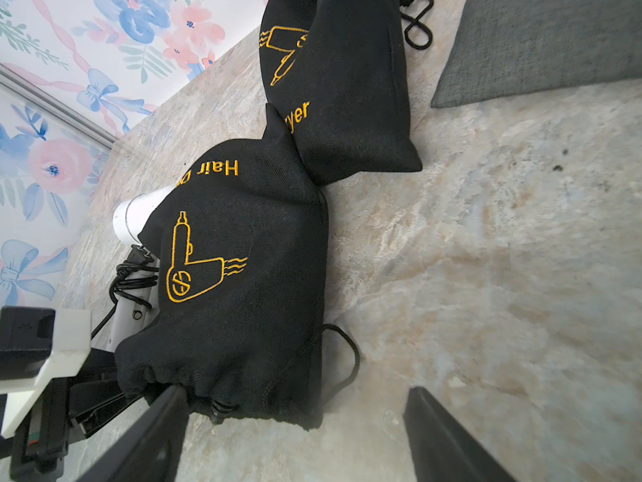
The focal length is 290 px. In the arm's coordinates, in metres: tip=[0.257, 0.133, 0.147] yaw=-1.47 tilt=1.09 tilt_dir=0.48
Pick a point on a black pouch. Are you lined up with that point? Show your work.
Black pouch: pixel (239, 268)
Where the gripper would land if lowered straight down: (421, 407)
Error right in the image ≈ -0.099 m
Error up in the image ≈ 0.087 m
Image right, in the arm's axes = (cos(yaw), sin(yaw)) = (cos(-1.47), sin(-1.47)) = (0.101, -0.995)
Image up, in the arm's axes = (-sin(yaw), cos(yaw)) = (0.995, 0.101)
Move = error right × image right + error up × image up = -0.099 × (0.101, -0.995) + 0.087 × (0.995, 0.101) = (0.077, 0.107) m
Target = tip + move = (0.257, 0.133) + (0.077, 0.107) = (0.334, 0.240) m
Distance to move = √(0.077² + 0.107²) = 0.132 m
Lined up (within 0.02 m)? 0.132 ≥ 0.02, so no
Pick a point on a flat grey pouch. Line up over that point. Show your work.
Flat grey pouch: pixel (598, 32)
Where the gripper would land if lowered straight down: (421, 407)
Error right in the image ≈ 0.163 m
Error up in the image ≈ 0.206 m
Image right, in the arm's axes = (cos(yaw), sin(yaw)) = (cos(-1.47), sin(-1.47)) = (0.101, -0.995)
Image up, in the arm's axes = (-sin(yaw), cos(yaw)) = (0.995, 0.101)
Move = error right × image right + error up × image up = 0.163 × (0.101, -0.995) + 0.206 × (0.995, 0.101) = (0.221, -0.141) m
Target = tip + move = (0.257, 0.133) + (0.221, -0.141) = (0.478, -0.008) m
Distance to move = √(0.221² + (-0.141)²) = 0.262 m
Already lined up (within 0.02 m)? 0.262 ≥ 0.02, so no
